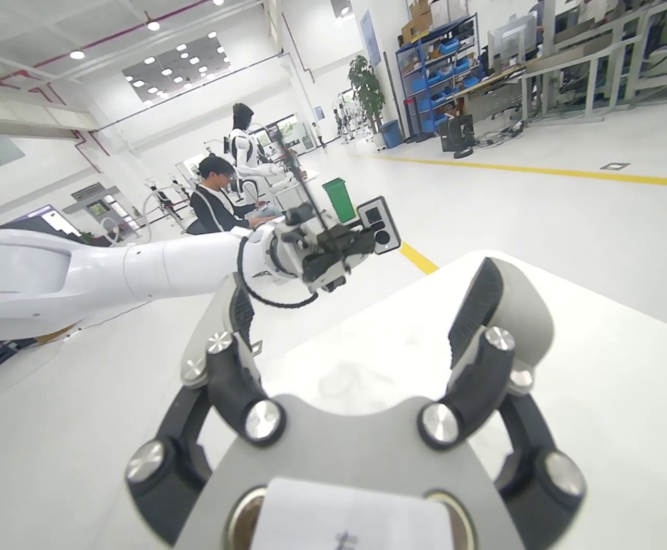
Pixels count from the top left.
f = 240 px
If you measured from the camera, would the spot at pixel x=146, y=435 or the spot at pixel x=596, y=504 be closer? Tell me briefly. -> Should be the spot at pixel x=596, y=504.
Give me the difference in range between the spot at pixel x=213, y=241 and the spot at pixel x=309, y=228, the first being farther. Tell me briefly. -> 0.121 m behind.
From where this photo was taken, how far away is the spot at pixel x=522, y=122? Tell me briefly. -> Roughly 3.136 m.
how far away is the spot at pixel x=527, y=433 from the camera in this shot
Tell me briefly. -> 0.061 m from the camera.
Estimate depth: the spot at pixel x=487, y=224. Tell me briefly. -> 1.753 m, roughly.
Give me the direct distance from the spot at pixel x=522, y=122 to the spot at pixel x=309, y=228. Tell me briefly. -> My estimate is 4.148 m.
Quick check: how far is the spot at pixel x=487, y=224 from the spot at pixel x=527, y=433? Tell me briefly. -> 1.972 m
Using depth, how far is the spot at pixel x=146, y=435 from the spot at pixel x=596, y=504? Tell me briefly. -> About 1.963 m apart.
